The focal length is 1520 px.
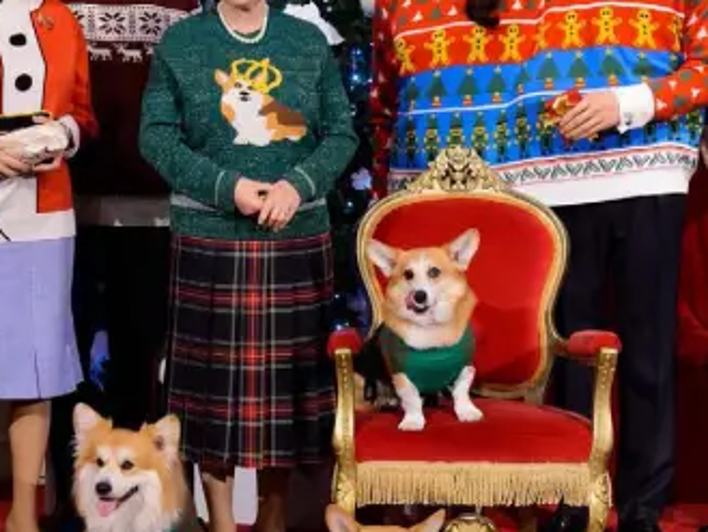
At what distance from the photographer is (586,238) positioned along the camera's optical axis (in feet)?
13.4

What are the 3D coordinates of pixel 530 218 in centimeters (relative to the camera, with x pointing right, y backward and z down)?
(46, -396, -12)

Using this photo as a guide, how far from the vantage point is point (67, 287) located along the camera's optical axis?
3916 millimetres

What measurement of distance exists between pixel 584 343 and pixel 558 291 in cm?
29

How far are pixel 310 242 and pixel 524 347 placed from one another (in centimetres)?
64

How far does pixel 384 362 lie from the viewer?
384 centimetres

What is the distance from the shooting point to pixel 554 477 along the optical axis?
3583 mm

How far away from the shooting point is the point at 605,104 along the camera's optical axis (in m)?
3.87

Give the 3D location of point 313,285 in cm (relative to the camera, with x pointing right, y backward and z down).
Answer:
(-10, -378, 5)

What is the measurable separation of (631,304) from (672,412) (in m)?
0.32

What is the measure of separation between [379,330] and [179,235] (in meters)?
0.56

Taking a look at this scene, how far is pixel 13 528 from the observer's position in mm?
4010

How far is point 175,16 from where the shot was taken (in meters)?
4.28

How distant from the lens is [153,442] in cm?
362

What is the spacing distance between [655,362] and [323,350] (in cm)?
92

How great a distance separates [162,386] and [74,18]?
1.01 meters

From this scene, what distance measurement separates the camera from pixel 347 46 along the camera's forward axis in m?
4.56

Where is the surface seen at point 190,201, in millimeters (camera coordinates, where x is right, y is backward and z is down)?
(-400, -3720, -158)
